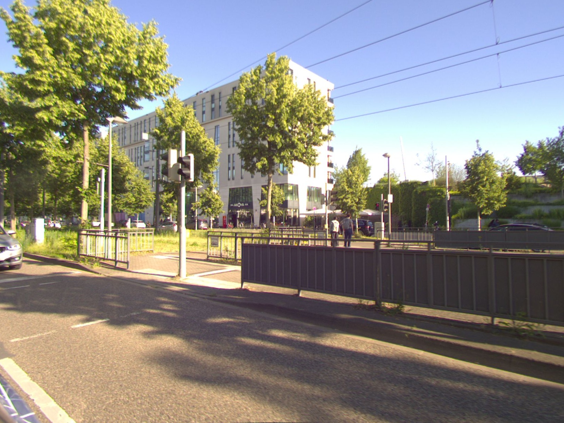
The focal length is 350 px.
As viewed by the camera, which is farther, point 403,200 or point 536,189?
point 403,200

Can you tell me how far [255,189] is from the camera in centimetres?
5799

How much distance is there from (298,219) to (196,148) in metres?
30.7

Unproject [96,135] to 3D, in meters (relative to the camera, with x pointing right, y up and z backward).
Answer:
(-8.91, 3.57, -16.75)

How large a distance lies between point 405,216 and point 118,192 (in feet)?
125

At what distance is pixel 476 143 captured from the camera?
41119mm

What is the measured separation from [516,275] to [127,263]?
30.4 ft

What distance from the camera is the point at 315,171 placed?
195ft

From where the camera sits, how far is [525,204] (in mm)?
37151

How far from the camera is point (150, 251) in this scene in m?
14.2

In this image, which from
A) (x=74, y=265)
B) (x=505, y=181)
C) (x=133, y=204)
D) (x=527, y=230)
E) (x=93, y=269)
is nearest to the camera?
(x=93, y=269)

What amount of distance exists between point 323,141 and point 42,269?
16361mm

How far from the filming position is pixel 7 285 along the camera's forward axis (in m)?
7.87

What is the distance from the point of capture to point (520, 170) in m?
48.6

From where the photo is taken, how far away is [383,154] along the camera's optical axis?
17479 millimetres

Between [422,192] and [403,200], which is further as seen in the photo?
[403,200]

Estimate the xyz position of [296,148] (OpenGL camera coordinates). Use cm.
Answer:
(90, 380, -2166)

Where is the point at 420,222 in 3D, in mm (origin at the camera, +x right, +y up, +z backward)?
(18345, -1376, -47047)

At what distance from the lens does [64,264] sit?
10.9 metres

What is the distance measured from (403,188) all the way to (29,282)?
163ft

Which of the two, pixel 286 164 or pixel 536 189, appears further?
pixel 536 189

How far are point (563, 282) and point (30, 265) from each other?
1340 centimetres

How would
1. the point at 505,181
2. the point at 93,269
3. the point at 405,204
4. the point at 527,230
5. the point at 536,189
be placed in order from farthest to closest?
the point at 405,204 → the point at 536,189 → the point at 505,181 → the point at 527,230 → the point at 93,269
